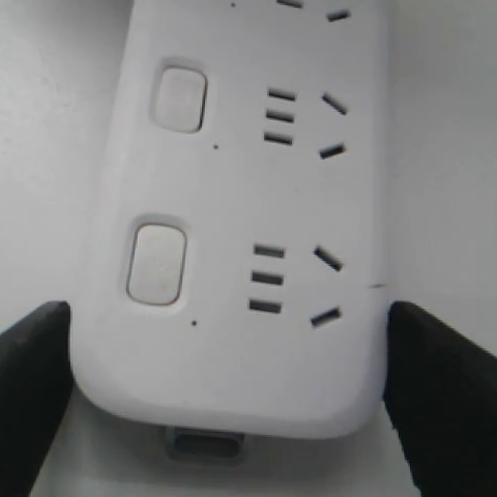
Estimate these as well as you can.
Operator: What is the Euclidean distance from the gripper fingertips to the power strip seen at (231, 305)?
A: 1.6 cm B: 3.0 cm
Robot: A
